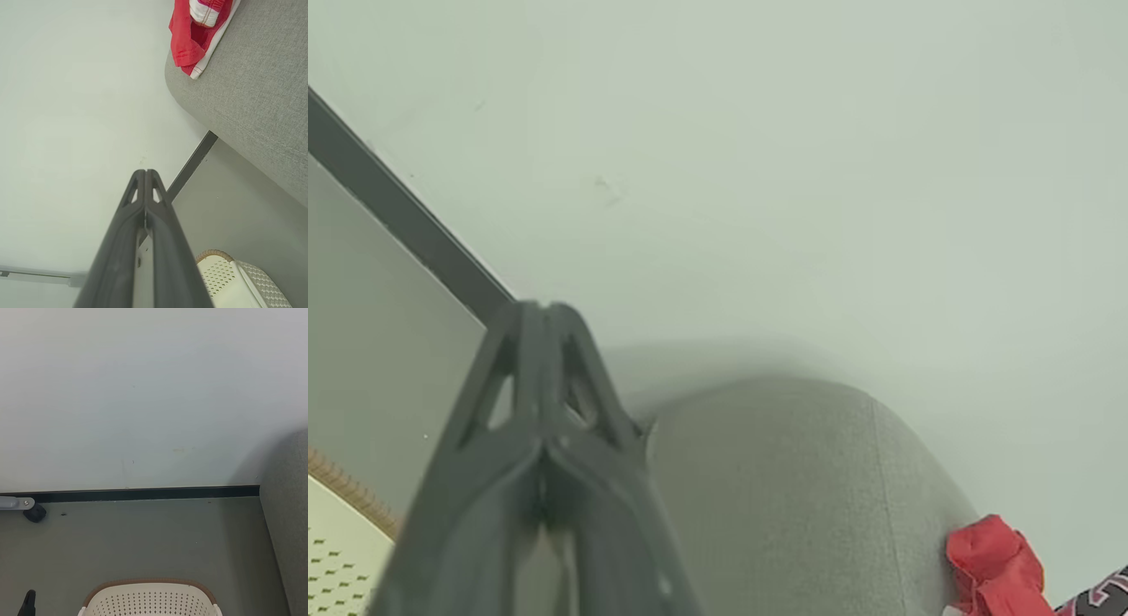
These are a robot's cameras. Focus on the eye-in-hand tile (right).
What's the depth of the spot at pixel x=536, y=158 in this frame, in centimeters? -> It's roughly 67.4cm from the lens.
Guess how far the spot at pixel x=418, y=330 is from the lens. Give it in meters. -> 0.718m.
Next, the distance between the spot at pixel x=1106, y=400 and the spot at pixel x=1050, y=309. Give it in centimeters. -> Somewhere around 14.0cm.
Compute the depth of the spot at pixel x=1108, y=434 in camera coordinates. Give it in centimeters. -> I'd estimate 89.0cm.
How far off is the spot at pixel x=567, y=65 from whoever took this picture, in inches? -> It's 24.3in away.
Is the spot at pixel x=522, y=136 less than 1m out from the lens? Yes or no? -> yes
